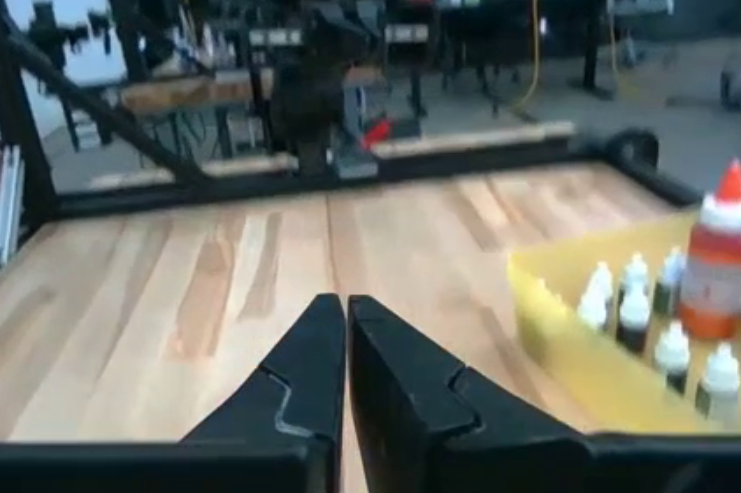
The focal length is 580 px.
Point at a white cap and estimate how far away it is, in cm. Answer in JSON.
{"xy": [720, 371], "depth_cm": 30.8}
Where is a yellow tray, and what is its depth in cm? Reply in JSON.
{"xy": [620, 390], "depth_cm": 30.1}
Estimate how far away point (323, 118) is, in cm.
72.1
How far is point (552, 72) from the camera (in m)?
4.606
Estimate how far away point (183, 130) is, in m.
1.795
